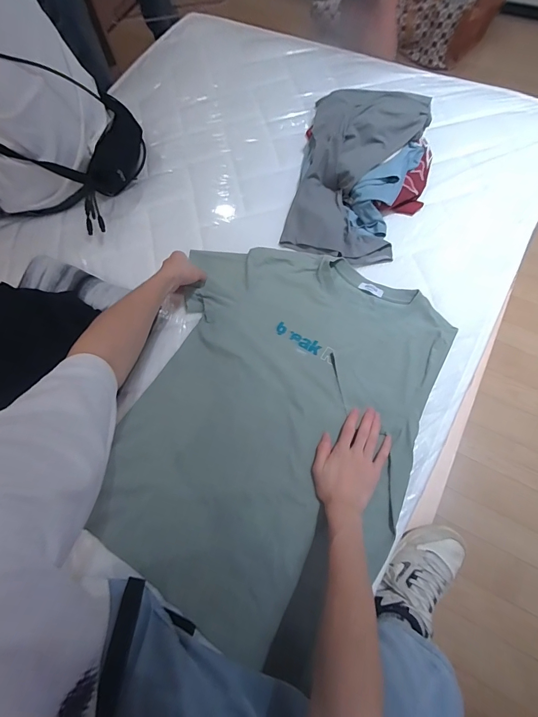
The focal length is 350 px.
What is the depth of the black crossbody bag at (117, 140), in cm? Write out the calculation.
Endpoints: (123, 104), (106, 196)
Actual size ≈ 21.1 cm
Size in the image = √((123 − 106)² + (196 − 104)²) = 94 px
Distance from the camera = focal length × actual size / size in the image = 350 × 21.1 / 94 = 78.6 cm
